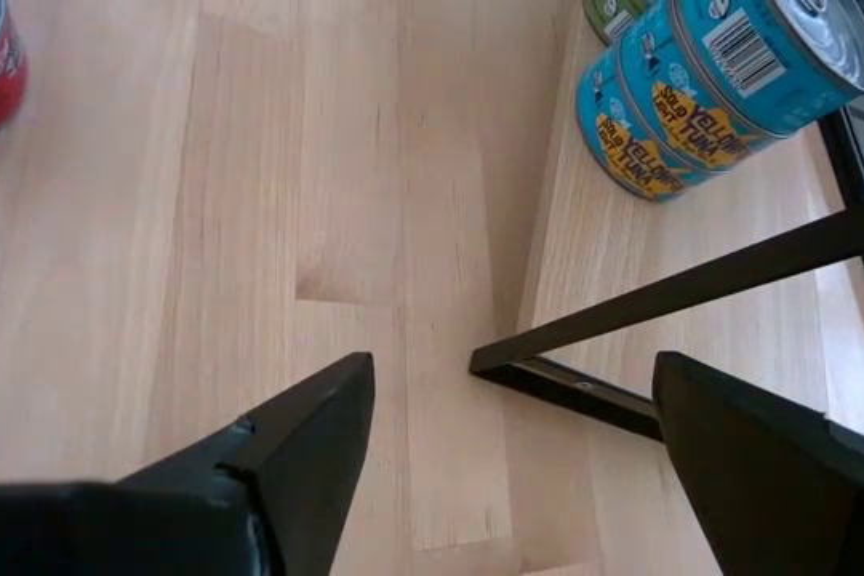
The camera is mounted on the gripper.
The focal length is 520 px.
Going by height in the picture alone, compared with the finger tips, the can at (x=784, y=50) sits higher.
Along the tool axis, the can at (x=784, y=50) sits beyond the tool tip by 0.113 meters.
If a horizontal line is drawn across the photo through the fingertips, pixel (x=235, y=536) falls below it.
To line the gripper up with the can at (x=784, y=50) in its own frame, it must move 0.071 meters up.
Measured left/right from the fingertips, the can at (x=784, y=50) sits 0.107 meters to the right.
